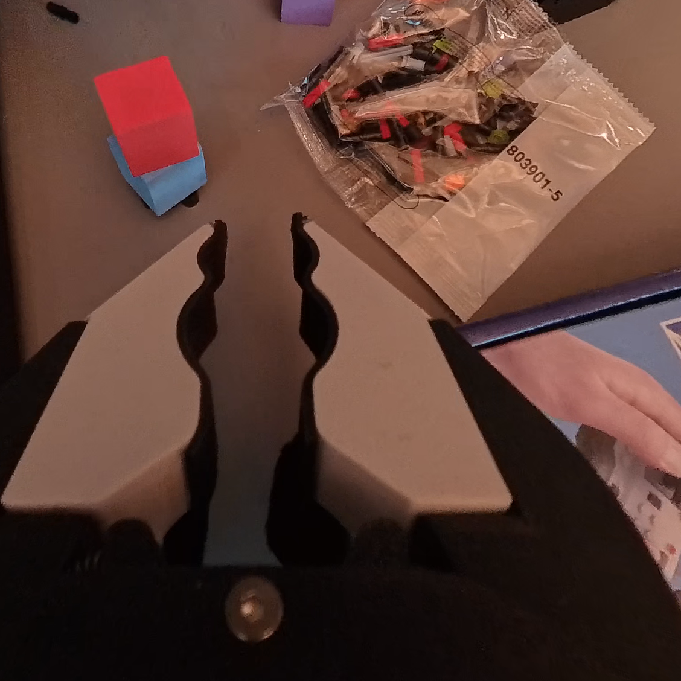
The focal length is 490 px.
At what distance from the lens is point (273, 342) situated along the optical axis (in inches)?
7.24

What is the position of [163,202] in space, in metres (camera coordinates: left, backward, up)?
(0.068, -0.172, 0.053)

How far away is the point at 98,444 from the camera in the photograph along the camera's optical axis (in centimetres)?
6.8

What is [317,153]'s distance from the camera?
203mm

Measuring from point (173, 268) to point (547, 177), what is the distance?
0.17 metres

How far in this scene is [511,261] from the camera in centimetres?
20.5

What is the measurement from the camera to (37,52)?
19.2cm

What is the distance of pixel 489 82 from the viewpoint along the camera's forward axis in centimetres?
21.2

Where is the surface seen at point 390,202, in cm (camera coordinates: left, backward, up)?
(-1.9, -20.2, 5.9)

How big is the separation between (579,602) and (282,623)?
33mm

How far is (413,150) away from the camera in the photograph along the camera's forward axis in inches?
8.09

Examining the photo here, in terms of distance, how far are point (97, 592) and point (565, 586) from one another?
0.05 meters

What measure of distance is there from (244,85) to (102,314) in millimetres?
164

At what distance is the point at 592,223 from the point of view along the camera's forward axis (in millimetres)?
217

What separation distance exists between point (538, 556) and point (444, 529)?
0.41 inches

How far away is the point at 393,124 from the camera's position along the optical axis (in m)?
0.20

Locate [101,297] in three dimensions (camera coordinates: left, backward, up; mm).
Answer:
(93, -176, 17)
